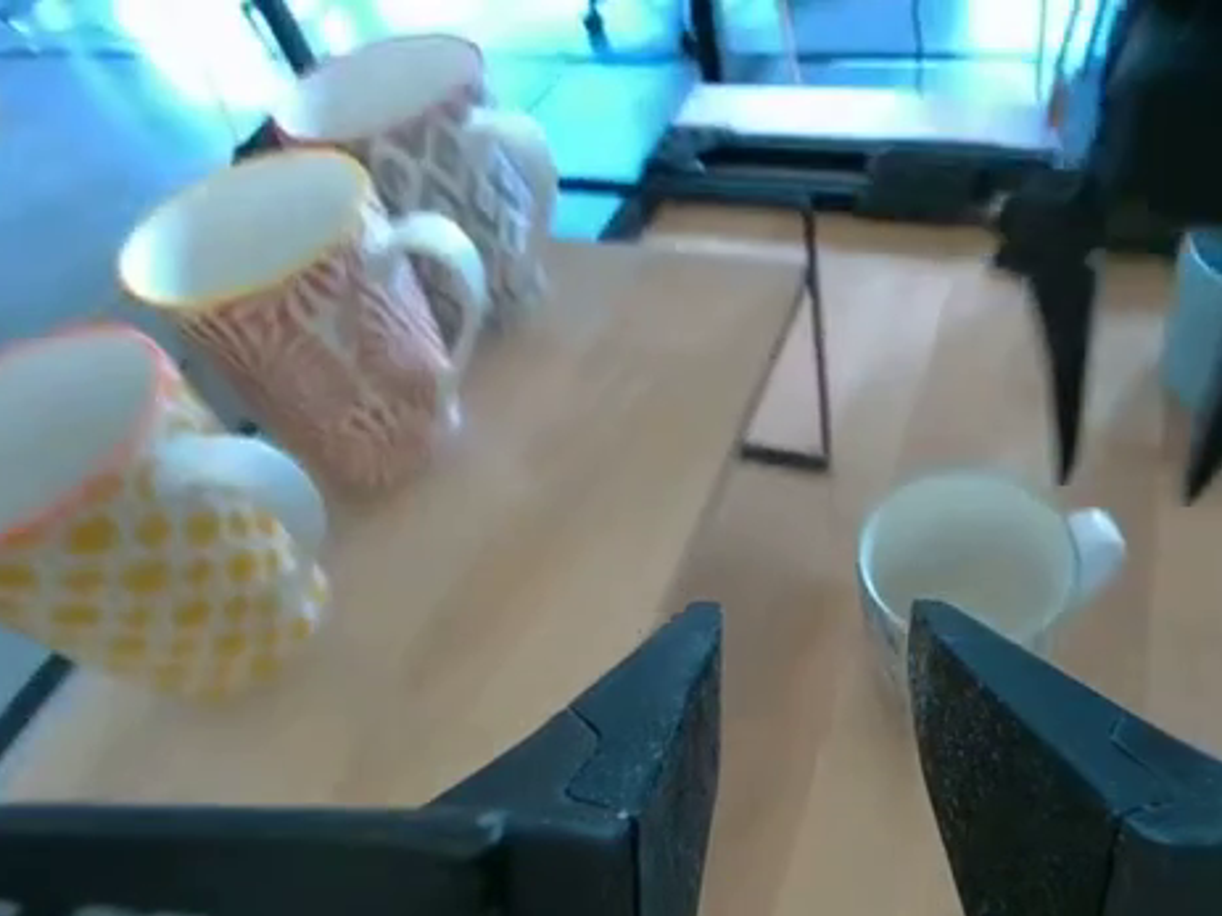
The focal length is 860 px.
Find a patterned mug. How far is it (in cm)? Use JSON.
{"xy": [101, 518], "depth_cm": 21.7}
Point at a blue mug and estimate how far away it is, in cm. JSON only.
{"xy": [1215, 275], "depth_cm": 42.7}
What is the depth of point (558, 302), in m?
0.40
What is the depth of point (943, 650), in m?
0.09
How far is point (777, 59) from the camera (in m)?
2.39
